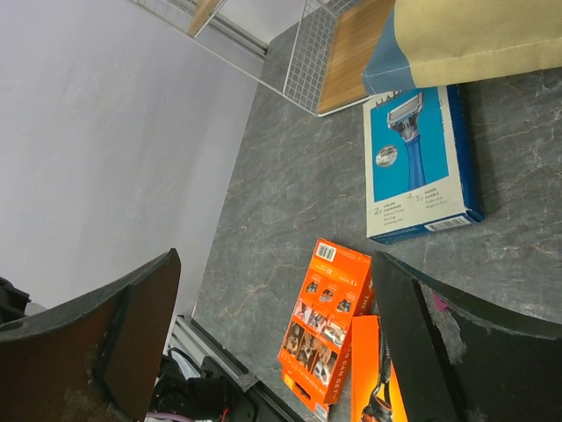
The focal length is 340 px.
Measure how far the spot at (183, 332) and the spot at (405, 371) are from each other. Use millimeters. Best guess: 760 mm.
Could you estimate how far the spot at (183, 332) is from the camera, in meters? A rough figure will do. It's about 0.79 m away.
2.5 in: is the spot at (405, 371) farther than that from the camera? Yes.
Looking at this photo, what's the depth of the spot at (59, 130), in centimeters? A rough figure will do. I'd say 69 cm.
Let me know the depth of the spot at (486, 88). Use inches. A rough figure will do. 14 in.
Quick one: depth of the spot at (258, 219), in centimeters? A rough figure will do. 66 cm.
